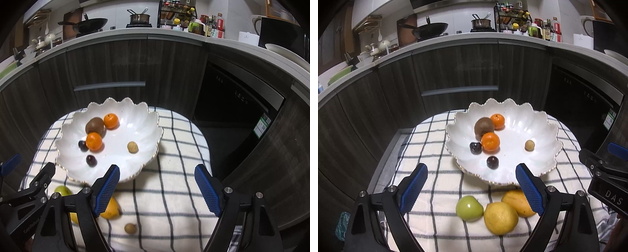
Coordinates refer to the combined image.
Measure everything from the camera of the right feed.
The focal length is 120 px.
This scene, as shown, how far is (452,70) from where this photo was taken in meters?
0.72

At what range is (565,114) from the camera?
1.884 ft

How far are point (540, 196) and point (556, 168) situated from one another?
253mm

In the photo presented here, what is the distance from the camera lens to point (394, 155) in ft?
3.02

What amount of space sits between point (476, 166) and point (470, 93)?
67.3cm

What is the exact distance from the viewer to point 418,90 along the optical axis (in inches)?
32.14

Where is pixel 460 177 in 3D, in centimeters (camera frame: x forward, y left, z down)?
(25.5, 2.6, 10.4)

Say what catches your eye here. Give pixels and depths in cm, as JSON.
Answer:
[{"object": "table", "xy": [438, 186], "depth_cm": 23.8}, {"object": "lemon", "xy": [501, 218], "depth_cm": 14.0}, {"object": "dark plum", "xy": [475, 147], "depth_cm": 28.6}, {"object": "white scalloped bowl", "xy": [531, 124], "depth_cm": 32.8}, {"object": "small tan longan", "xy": [530, 145], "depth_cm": 27.7}, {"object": "brown kiwi", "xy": [483, 126], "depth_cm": 30.3}]

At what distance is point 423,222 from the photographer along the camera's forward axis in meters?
0.17

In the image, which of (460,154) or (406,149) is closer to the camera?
(460,154)

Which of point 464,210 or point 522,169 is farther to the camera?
point 464,210

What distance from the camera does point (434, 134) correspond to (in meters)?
0.37

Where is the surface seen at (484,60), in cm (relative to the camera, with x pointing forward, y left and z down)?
(67.6, -8.1, -46.8)

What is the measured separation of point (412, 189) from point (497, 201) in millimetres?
191

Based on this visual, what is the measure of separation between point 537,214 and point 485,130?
23.6 cm

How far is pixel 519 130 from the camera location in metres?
0.34

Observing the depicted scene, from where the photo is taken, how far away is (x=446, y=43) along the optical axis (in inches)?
23.41

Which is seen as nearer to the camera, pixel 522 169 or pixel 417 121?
pixel 522 169
